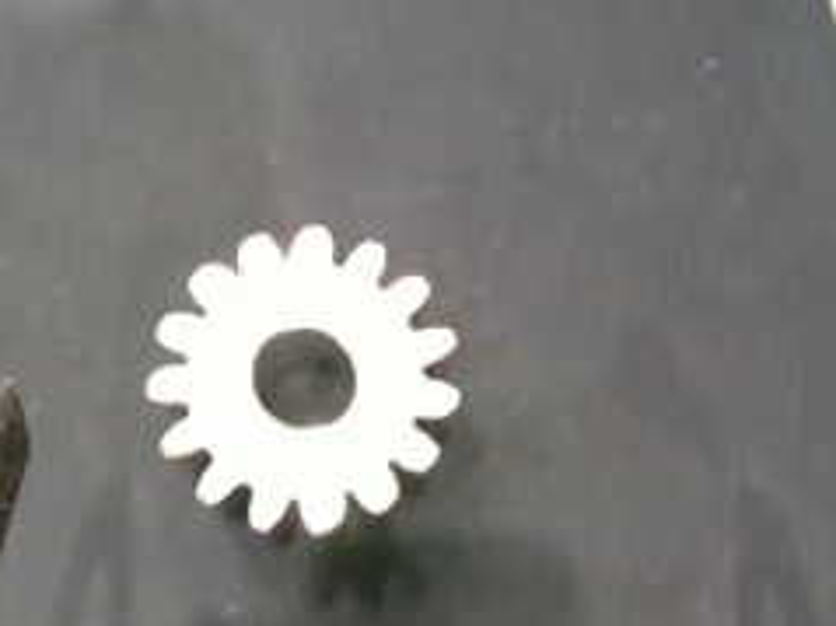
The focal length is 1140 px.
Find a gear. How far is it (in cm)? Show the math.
Pixel: (316, 463)
Edges: (148, 381), (442, 381)
Size in the image = 442 − 148 = 294 px
True size ≈ 4.0 cm
Distance from the camera = focal length × true size ÷ size in the image = 1140 × 4.0 ÷ 294 = 15.5 cm
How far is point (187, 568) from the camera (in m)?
0.176
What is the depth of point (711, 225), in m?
0.184
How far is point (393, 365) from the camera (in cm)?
15.4
